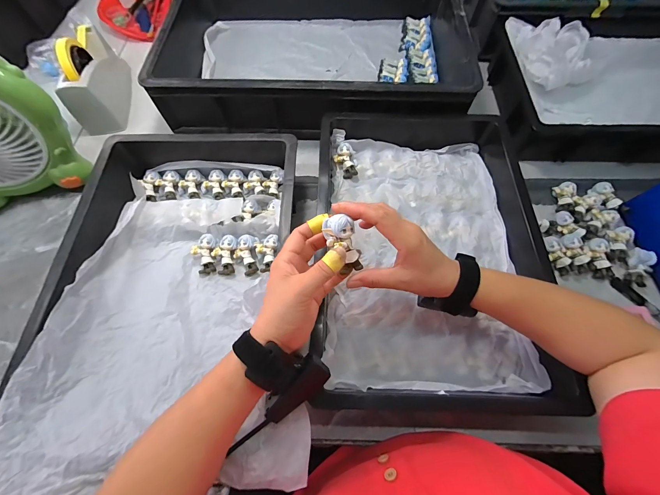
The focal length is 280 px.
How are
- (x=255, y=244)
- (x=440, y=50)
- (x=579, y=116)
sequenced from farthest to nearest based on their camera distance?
(x=440, y=50) → (x=579, y=116) → (x=255, y=244)

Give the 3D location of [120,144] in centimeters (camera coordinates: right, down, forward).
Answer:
(-33.7, -16.5, 45.5)

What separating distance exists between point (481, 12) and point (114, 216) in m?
0.866

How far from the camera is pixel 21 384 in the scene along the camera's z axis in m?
0.323

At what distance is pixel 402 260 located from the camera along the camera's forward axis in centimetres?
28.9

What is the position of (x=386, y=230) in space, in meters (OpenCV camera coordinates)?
(0.056, -0.017, 0.282)

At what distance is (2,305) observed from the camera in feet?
1.498

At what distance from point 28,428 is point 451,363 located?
0.501 m

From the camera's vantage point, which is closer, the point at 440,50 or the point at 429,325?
the point at 429,325

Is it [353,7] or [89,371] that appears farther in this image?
[353,7]

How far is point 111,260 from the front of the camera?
43.3 cm

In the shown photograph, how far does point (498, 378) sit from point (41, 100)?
0.746 metres

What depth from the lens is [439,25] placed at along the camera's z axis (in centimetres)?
61.3

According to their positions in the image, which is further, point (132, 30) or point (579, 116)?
point (132, 30)

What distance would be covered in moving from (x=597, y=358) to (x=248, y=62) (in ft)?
2.618

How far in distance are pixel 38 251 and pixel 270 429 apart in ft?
1.696

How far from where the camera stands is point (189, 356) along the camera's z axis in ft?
1.251

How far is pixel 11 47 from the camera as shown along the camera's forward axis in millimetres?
629

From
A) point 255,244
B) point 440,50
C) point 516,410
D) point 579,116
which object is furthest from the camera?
point 440,50

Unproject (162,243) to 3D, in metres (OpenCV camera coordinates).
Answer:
(-0.273, -0.007, 0.465)

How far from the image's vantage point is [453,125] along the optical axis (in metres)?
0.520

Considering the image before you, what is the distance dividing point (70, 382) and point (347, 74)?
73.2 centimetres

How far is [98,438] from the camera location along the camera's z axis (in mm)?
295
